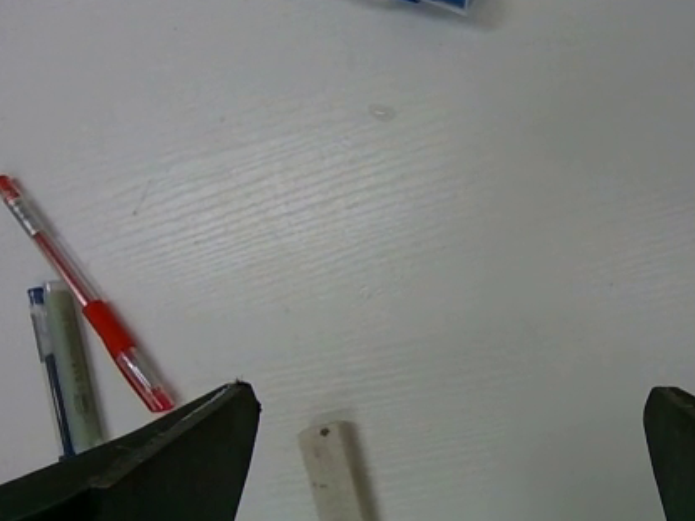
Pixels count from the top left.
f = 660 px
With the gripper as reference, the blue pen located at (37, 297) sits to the left.
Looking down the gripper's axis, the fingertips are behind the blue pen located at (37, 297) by 13.2 cm.
